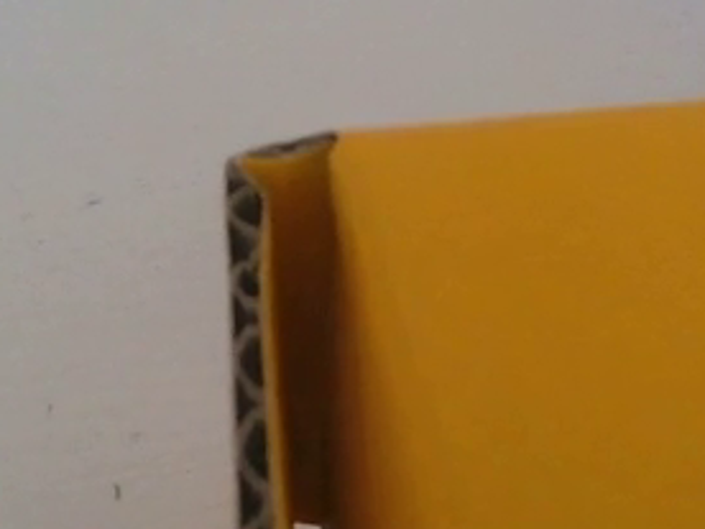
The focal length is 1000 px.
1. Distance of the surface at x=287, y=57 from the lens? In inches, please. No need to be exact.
7 inches
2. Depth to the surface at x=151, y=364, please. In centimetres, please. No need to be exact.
16 centimetres
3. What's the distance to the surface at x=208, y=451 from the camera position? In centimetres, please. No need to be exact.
16 centimetres
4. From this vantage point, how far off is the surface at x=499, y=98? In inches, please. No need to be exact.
8 inches
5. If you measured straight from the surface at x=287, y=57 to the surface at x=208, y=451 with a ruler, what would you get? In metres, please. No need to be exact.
0.07 metres
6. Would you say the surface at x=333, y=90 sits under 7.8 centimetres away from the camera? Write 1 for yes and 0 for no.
0
